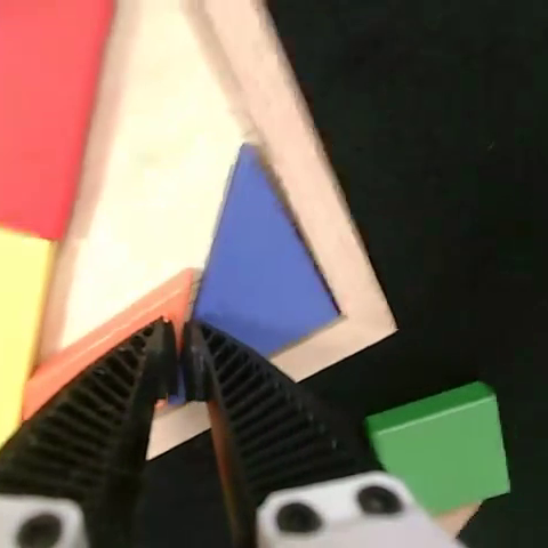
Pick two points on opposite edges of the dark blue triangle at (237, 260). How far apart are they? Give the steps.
Physical size ≈ 2.6 cm
Edges: (202, 278), (297, 230)
Size in pixels = √((297 - 202)² + (278 - 230)²) = 106 px
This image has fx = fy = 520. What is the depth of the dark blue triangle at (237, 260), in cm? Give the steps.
Distance from the camera = focal length · physical size / size in pixels = 520 · 2.6 / 106 = 12.8 cm
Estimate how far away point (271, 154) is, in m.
0.120
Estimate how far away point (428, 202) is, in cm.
13.2
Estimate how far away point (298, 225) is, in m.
0.127
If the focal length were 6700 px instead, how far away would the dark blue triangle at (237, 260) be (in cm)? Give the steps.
Distance from the camera = focal length · physical size / size in pixels = 6700 · 2.6 / 106 = 164.3 cm
